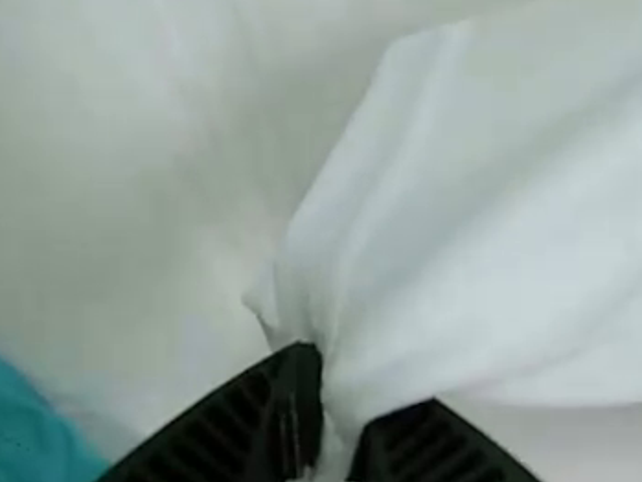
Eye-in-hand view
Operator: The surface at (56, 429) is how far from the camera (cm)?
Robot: 21.4 centimetres
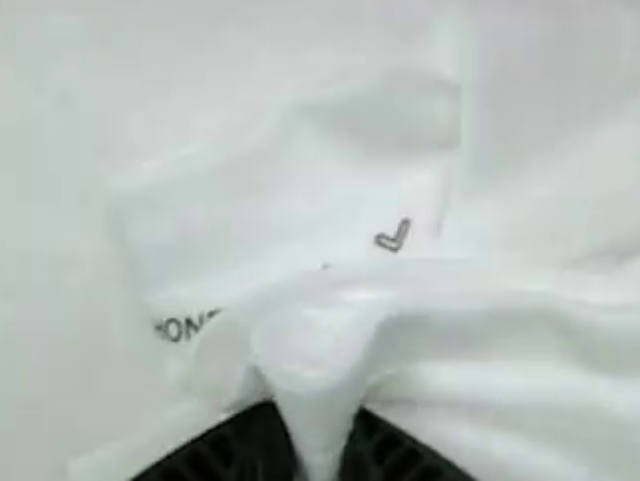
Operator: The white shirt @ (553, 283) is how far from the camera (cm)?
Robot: 14.0 centimetres
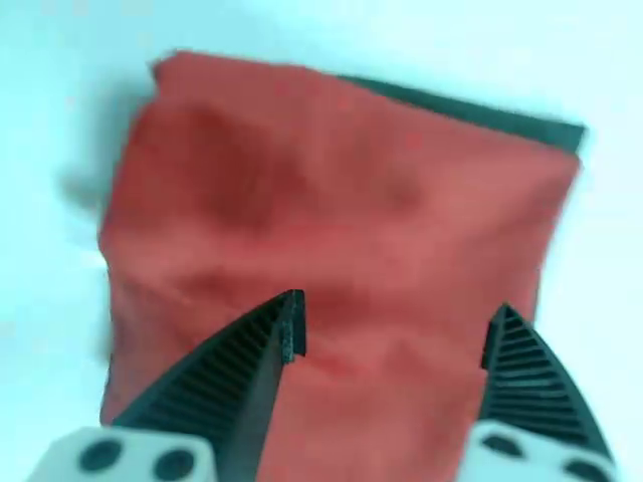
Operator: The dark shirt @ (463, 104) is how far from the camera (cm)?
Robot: 17.6 centimetres
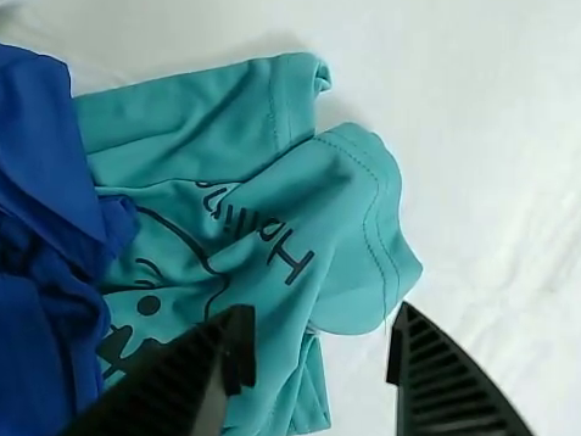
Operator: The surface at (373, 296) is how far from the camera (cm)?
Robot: 23.3 centimetres
